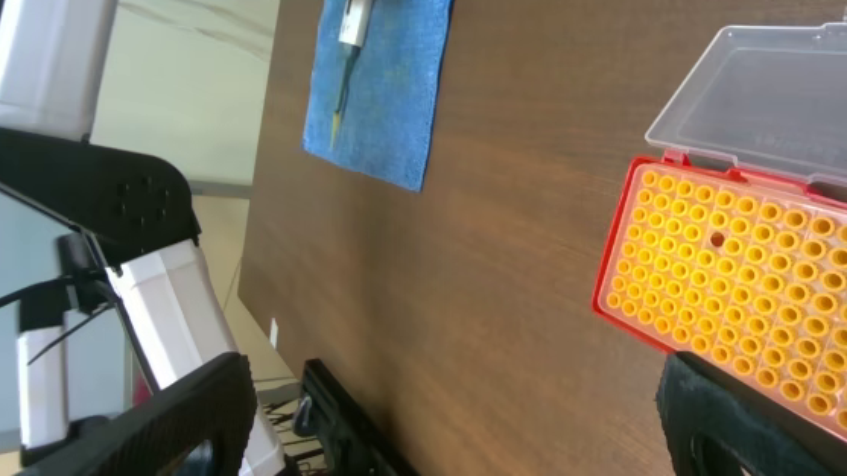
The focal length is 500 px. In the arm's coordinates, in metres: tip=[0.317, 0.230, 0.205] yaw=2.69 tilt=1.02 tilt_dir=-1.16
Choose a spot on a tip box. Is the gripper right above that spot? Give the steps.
Tip box: pixel (777, 310)
Where the gripper would land: (768, 313)
Gap right in the picture ≈ 0.003 m
Gap up in the picture ≈ 0.001 m
Picture right, in the arm's axes = (cos(yaw), sin(yaw)) = (cos(2.69), sin(2.69)) = (-0.900, 0.436)
Picture up, in the arm's axes = (-sin(yaw), cos(yaw)) = (-0.436, -0.900)
Move = gap right × picture right + gap up × picture up = 0.003 × (-0.900, 0.436) + 0.001 × (-0.436, -0.900) = (-0.003, 0.000) m
New position = tip + move = (0.317, 0.230) + (-0.003, 0.000) = (0.314, 0.230) m
Distance to move = √((-0.003)² + 0.000²) = 0.003 m
Lined up (within 0.02 m)? 0.003 < 0.02, so yes
